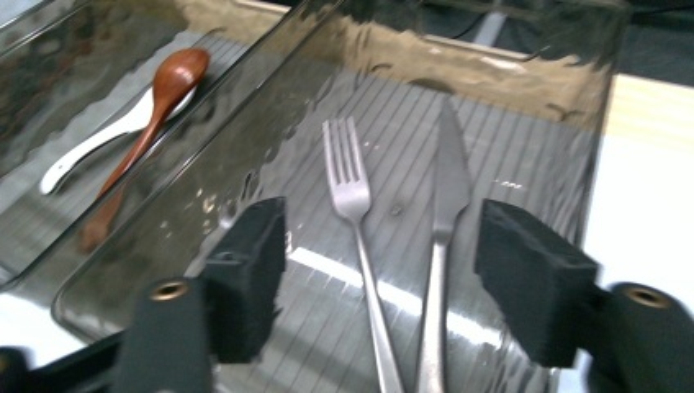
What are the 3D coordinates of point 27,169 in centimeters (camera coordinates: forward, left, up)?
(26.3, 23.8, 2.1)

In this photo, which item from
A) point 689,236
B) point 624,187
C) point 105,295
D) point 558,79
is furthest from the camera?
point 558,79

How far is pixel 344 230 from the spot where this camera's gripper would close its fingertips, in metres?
0.101

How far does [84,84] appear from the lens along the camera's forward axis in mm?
292

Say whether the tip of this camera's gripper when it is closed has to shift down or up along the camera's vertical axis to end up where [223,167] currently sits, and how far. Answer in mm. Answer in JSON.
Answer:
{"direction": "up", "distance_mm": 25}

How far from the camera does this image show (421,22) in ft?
0.848

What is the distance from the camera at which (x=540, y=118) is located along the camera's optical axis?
251 millimetres

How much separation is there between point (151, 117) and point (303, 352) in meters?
0.204

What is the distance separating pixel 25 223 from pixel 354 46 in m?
0.267

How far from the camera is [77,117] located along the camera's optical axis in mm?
283

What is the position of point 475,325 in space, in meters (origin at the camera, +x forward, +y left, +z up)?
(0.176, -0.065, -0.063)

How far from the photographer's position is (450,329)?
17.6 cm

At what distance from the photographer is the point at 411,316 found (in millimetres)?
182

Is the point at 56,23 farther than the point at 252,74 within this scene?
Yes

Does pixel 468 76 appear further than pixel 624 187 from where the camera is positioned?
Yes

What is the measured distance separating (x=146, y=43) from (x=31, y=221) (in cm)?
18.4

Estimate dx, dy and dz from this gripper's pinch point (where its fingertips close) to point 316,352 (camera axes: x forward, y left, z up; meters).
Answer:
(0.063, 0.023, -0.069)

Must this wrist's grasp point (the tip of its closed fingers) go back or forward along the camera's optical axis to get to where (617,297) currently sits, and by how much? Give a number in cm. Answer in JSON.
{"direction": "back", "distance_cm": 4.8}

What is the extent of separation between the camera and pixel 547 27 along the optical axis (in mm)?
220

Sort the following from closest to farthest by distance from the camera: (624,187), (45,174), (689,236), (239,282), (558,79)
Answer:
(239,282)
(689,236)
(624,187)
(558,79)
(45,174)

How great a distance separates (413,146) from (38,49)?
0.279 meters

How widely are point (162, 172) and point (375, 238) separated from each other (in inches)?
4.60

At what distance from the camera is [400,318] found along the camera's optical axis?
7.15 inches

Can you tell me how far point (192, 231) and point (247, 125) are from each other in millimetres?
69

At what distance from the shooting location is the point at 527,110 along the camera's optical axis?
25.3 centimetres

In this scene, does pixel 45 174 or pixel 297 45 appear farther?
pixel 45 174

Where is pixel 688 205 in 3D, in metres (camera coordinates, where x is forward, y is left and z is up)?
(0.205, -0.199, -0.005)
